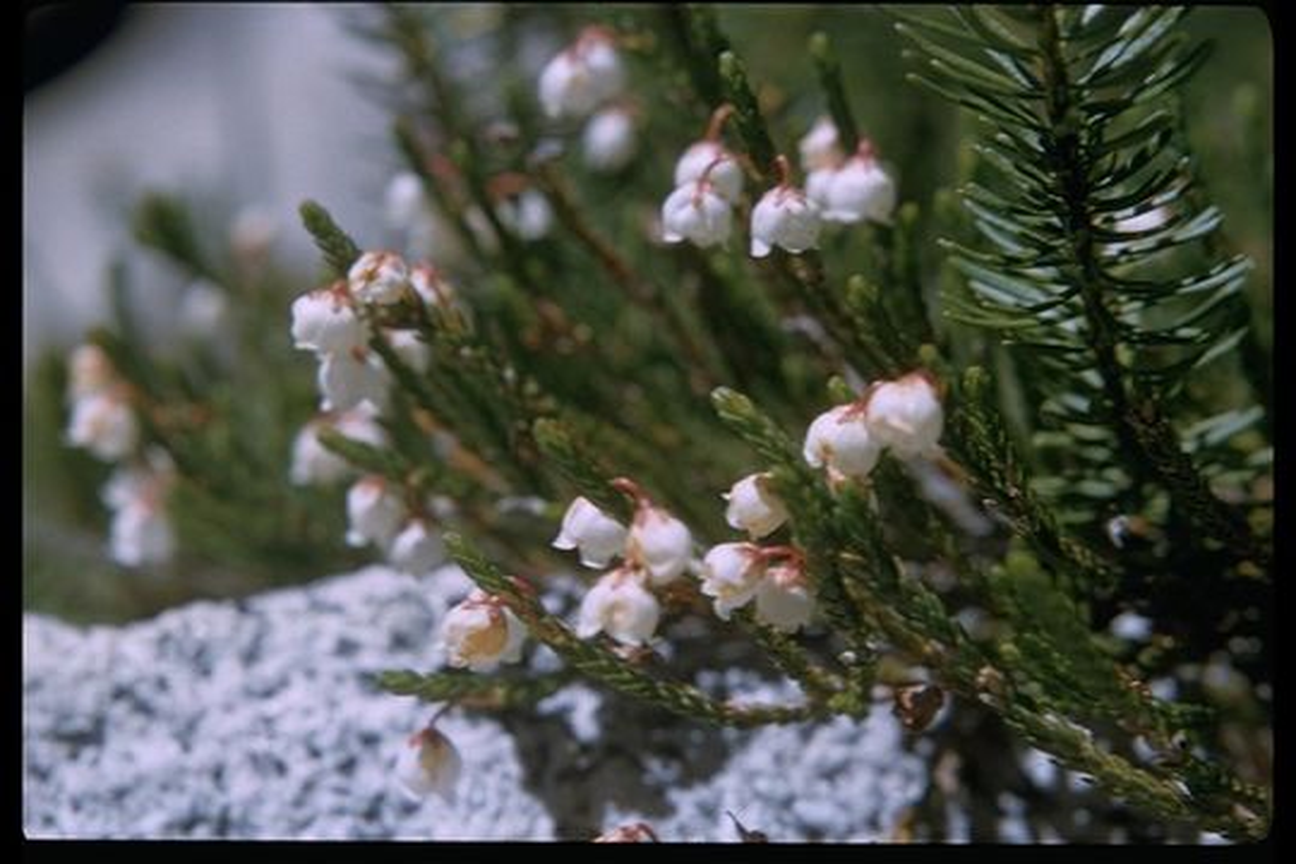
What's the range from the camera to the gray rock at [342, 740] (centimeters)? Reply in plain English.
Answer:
The distance from the camera to the gray rock at [342, 740] is 24 cm.
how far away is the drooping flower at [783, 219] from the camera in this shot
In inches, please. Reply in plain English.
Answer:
From where the picture was taken, the drooping flower at [783, 219] is about 8 in away.
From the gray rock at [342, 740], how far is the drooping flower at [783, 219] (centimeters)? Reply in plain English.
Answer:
The real-world distance between the gray rock at [342, 740] and the drooping flower at [783, 219] is approximately 7 cm.
